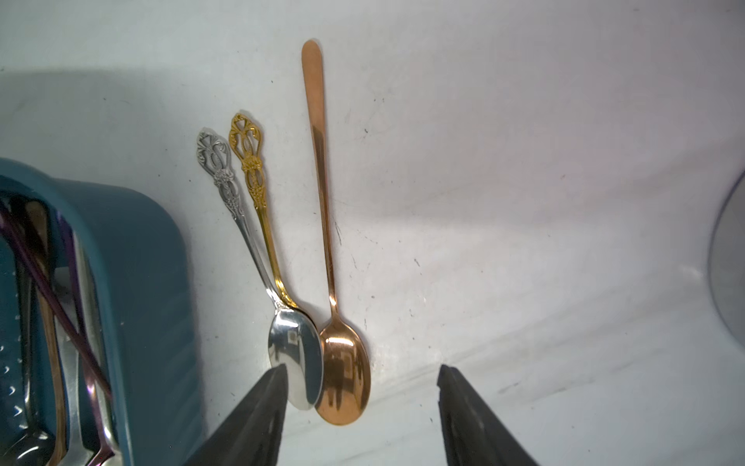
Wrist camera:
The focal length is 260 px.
Camera frame vertical offset sign from the gripper's centerline for the copper spoon near (321, 182): up
forward reach from the gripper tips to the copper spoon near (321, 182) (centimetres): 9.1
L/R of the copper spoon near (321, 182) w.r.t. gripper: left
